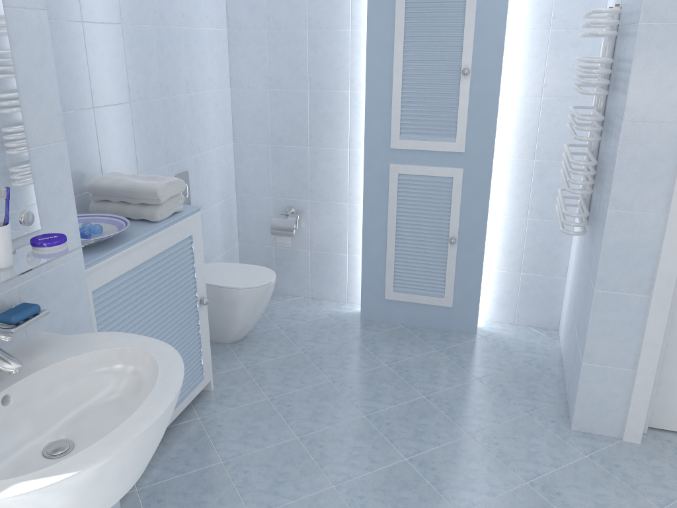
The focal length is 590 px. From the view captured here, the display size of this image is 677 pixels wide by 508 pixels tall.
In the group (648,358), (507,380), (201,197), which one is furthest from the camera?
(201,197)

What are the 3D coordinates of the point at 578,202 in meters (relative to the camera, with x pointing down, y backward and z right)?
(-0.28, -3.20, 1.31)

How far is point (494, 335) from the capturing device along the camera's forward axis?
134 inches

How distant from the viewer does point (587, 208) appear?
8.38ft

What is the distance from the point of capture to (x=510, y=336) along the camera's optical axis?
11.2ft

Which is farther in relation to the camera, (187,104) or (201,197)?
(201,197)

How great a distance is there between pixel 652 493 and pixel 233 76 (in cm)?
301

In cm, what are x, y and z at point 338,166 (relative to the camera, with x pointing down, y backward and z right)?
(-53, -355, 0)

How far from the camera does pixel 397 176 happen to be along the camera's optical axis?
3.25 metres

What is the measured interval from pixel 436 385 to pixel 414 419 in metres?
0.31

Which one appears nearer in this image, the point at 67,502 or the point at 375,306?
the point at 67,502

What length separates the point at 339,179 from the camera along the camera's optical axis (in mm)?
3571

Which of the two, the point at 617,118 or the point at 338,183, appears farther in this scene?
the point at 338,183

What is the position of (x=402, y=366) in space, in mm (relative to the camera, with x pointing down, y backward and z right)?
(589, -3082, 339)

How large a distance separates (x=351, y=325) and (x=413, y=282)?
17.9 inches

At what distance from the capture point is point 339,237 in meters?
3.70

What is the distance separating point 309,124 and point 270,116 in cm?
25

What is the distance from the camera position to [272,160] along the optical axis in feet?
12.0

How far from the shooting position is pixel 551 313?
11.4 ft

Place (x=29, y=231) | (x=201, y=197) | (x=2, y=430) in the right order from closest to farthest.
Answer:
1. (x=2, y=430)
2. (x=29, y=231)
3. (x=201, y=197)

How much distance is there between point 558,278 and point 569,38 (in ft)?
4.28

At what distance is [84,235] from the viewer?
204cm

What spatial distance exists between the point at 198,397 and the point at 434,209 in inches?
62.3
